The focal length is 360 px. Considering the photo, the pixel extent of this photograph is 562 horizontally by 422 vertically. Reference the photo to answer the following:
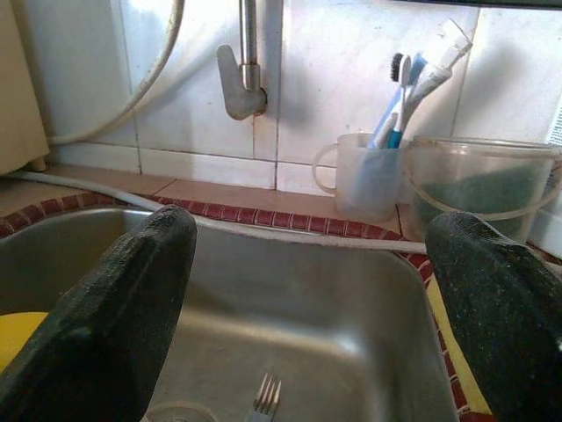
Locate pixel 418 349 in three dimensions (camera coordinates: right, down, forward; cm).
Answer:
(10.0, 10.3, 25.5)

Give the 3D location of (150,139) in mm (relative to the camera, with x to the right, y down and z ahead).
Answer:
(-166, -85, 453)

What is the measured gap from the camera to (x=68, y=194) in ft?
1.325

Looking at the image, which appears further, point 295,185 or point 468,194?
point 295,185

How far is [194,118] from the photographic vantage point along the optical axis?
1.410ft

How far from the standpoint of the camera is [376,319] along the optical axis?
345 mm

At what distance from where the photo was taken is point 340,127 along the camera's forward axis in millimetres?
397

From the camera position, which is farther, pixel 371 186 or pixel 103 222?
pixel 103 222

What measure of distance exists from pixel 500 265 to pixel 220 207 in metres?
0.340

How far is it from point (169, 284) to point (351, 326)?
32.5 cm

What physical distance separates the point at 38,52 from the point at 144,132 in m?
0.160

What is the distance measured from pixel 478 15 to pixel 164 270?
383mm

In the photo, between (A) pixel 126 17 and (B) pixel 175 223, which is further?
(A) pixel 126 17

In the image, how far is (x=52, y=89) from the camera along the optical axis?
17.87 inches

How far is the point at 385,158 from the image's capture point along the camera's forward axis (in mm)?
337

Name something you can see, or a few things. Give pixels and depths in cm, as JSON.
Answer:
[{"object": "toothbrush cup", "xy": [364, 177], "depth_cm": 34.8}, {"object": "faucet", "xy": [242, 74], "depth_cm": 35.8}]

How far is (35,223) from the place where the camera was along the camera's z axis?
36.0 cm

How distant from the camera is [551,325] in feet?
0.186
